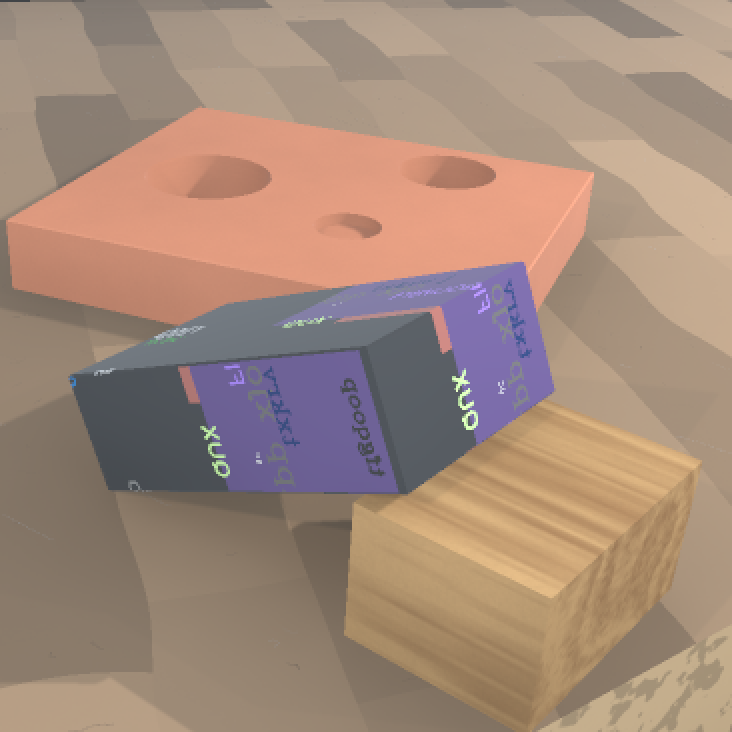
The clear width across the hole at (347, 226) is 2 cm.
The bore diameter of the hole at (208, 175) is 4 cm.
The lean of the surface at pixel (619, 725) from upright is 0°.
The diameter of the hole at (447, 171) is 3 cm.
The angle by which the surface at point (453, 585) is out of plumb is 0°.
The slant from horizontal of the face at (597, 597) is 90°.
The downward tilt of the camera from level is 28°.
